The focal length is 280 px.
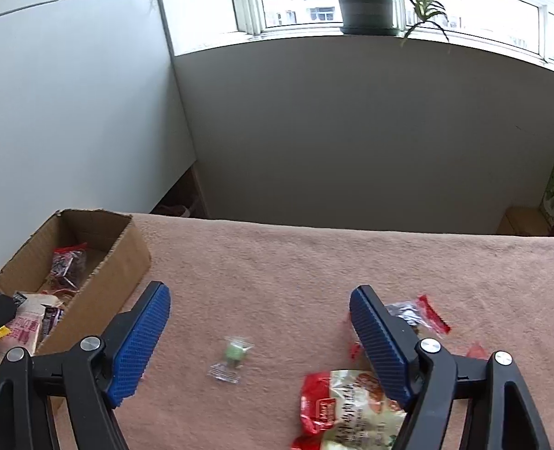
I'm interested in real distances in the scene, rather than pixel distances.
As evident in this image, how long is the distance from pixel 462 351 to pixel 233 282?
0.222m

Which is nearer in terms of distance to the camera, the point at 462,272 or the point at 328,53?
the point at 462,272

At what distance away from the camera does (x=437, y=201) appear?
70.0 cm

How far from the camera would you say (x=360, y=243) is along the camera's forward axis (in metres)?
0.292

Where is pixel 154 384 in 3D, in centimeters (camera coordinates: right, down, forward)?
(-9.8, 13.3, 19.1)

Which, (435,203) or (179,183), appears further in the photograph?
(179,183)

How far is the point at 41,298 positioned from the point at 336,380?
0.968 ft

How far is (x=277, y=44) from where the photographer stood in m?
0.550

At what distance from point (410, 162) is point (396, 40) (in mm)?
305

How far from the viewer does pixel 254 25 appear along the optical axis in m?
1.103

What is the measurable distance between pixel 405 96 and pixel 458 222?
41.4 centimetres

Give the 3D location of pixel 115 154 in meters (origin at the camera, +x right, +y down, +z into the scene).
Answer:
(-0.324, -0.140, 0.491)

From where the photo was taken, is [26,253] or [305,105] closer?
[26,253]

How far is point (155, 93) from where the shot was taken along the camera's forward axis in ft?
1.896

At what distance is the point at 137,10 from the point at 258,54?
312 mm

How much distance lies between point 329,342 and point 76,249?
0.313 meters

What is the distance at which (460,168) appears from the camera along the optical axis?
62.3cm

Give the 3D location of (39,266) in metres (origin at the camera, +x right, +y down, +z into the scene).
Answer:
(-0.313, 0.061, 0.276)

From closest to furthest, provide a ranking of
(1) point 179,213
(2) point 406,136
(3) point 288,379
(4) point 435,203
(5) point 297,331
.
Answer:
(3) point 288,379
(5) point 297,331
(2) point 406,136
(4) point 435,203
(1) point 179,213

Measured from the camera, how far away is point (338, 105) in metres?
0.611

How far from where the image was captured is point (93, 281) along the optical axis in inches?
8.20

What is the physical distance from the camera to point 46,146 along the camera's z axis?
329mm

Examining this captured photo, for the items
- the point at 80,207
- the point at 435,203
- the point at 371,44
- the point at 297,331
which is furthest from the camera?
the point at 435,203
